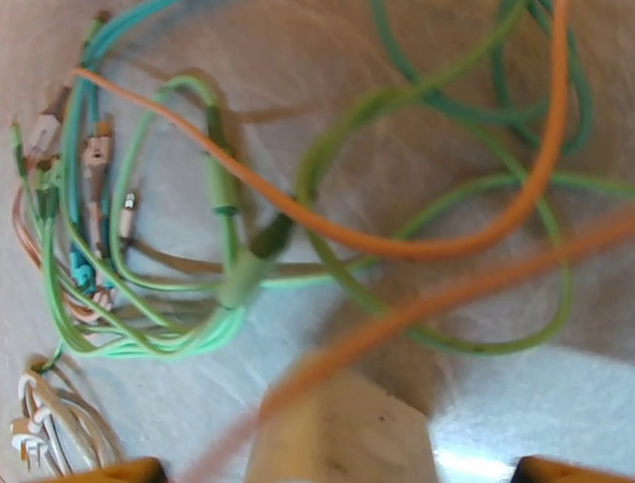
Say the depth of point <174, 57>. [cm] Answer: 16.1 cm
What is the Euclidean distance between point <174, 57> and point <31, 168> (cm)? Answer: 12.0 cm
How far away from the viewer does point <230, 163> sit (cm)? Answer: 14.3 cm
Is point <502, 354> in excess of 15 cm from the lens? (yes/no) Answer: No
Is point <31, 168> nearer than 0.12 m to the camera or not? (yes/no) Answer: No
